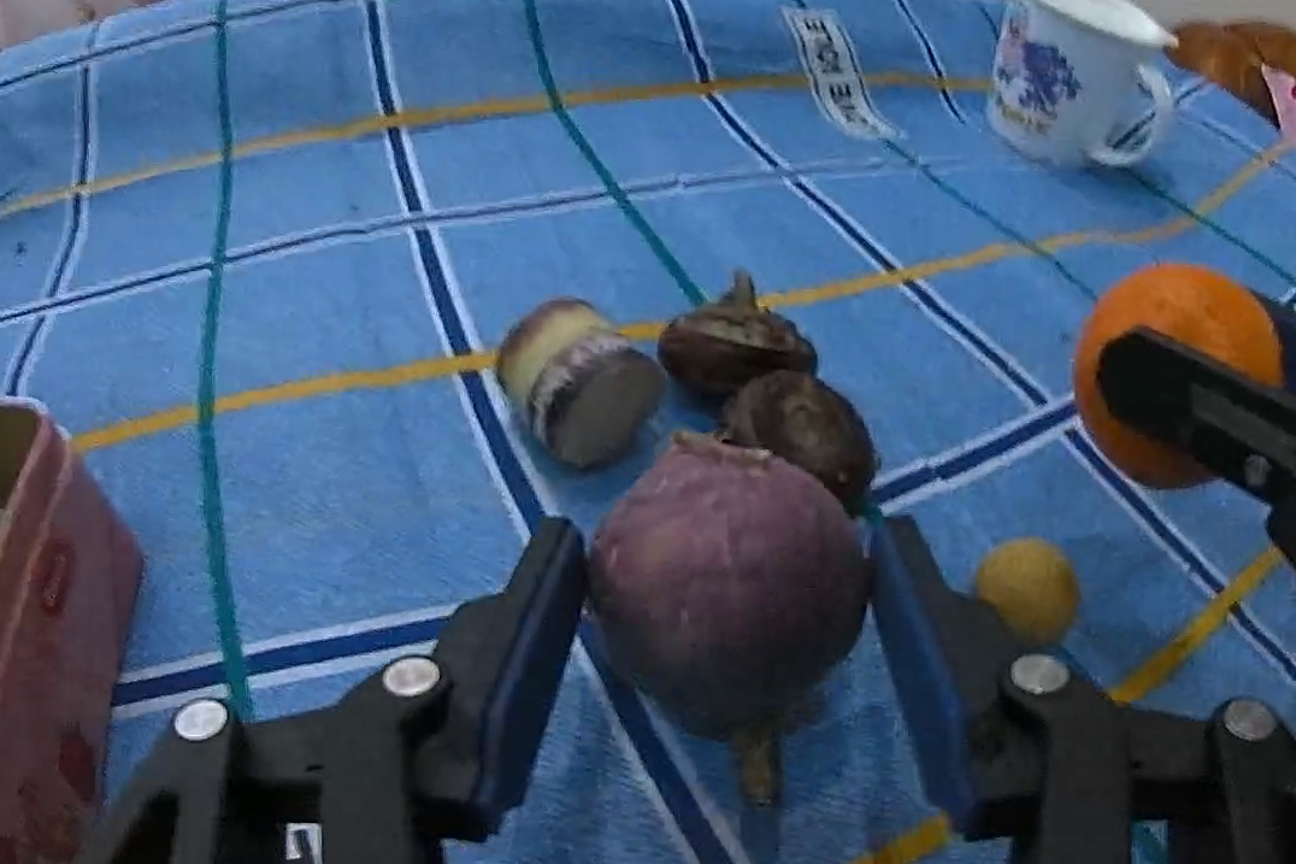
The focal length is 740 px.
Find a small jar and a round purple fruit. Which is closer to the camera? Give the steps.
Small jar: pixel (579, 381), depth ≈ 16.6 cm
Round purple fruit: pixel (730, 604), depth ≈ 10.5 cm
Comparison: 10.5 < 16.6
Answer: round purple fruit
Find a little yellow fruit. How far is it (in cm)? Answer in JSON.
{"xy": [1028, 588], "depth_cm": 14.8}
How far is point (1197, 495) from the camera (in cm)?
19.4
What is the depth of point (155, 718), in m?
0.11
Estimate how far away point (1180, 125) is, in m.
0.39
